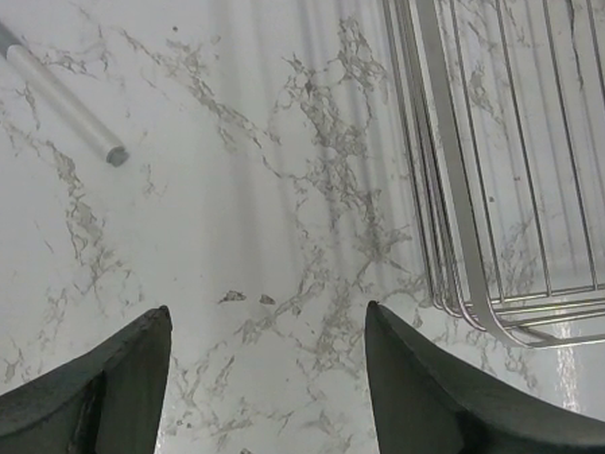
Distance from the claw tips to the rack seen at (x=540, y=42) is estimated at 31.3 centimeters.
